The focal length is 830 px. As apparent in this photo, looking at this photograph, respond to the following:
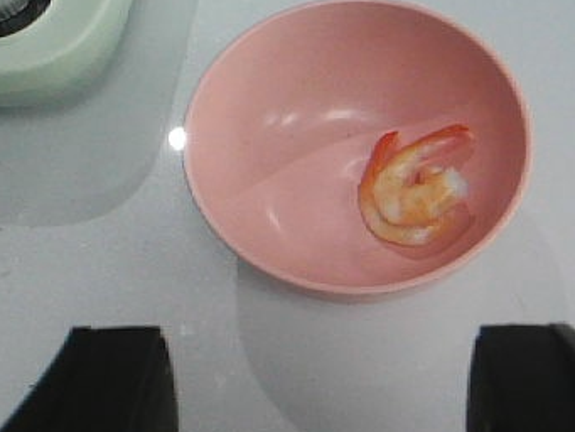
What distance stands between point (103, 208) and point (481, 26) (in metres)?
0.206

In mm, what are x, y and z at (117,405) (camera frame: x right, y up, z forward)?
(-19, -22, 97)

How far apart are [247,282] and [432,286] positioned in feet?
0.258

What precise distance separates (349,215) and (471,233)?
0.193 ft

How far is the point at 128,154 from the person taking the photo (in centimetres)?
39.1

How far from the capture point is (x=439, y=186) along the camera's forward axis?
1.104 feet

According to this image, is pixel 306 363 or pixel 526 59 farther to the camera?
pixel 526 59

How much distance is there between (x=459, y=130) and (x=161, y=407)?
264mm

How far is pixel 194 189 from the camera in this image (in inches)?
12.18

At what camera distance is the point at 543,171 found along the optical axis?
372mm

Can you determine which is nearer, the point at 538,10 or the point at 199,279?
the point at 199,279

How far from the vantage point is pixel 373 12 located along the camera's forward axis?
34.8cm

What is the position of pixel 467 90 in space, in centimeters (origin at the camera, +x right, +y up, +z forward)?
(7.6, 5.3, 34.4)

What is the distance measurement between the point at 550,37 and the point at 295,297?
18.4cm

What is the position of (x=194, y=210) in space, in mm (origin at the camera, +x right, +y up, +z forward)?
(-42, 3, 376)

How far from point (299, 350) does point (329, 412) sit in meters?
0.028

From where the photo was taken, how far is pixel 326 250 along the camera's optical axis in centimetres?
35.2

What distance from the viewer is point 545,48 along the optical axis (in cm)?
40.4

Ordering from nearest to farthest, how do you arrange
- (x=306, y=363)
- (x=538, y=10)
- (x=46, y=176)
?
(x=306, y=363) < (x=46, y=176) < (x=538, y=10)

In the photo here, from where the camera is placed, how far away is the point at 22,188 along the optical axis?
1.266ft

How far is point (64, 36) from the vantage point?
1.148ft

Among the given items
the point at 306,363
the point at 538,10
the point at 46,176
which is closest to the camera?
the point at 306,363

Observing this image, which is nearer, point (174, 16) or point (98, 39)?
point (98, 39)
